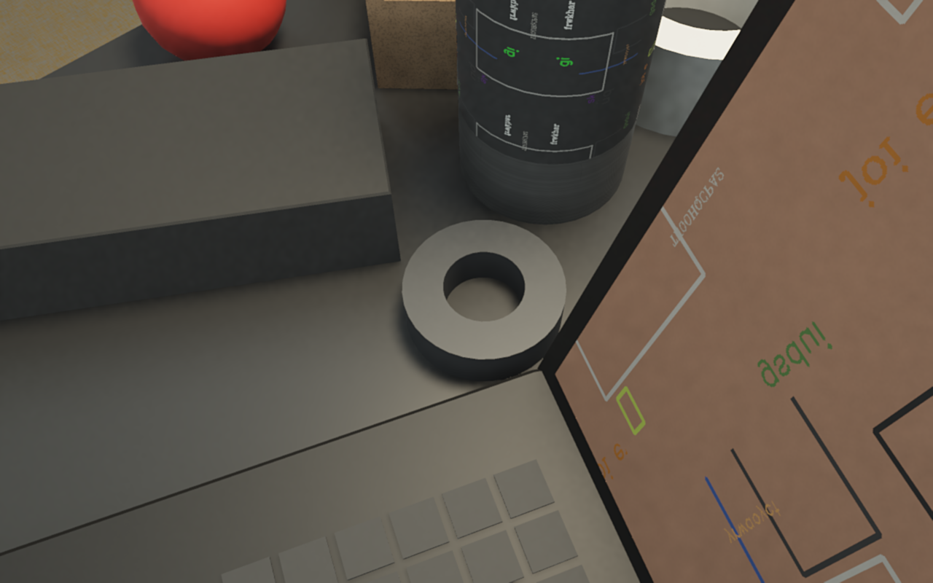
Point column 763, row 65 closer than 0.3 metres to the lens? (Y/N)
Y
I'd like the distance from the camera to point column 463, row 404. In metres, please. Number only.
0.286
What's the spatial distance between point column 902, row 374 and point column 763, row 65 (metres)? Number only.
0.072
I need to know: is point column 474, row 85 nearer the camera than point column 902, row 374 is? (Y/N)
N
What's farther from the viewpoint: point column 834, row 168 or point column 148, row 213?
point column 148, row 213
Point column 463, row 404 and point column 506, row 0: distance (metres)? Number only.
0.140
